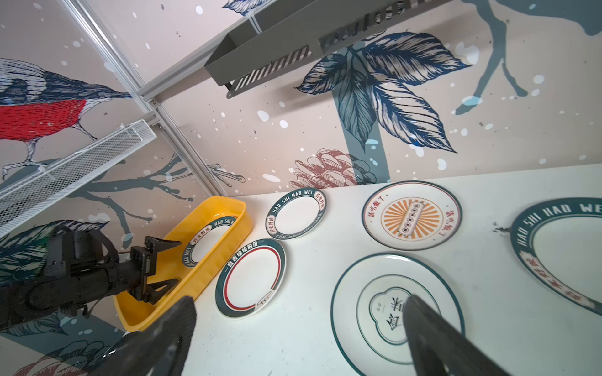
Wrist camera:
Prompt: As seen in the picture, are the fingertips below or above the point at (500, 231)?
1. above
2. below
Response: 2

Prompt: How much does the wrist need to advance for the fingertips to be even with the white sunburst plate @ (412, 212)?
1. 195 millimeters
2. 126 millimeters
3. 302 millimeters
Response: 3

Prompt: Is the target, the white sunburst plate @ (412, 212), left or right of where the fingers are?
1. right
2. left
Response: 1

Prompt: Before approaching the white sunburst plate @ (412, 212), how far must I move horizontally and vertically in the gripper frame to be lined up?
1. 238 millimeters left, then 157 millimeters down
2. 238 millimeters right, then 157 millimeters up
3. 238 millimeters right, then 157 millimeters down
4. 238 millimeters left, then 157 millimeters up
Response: 3

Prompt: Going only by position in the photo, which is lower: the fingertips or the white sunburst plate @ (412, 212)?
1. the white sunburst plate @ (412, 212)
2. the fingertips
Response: 2

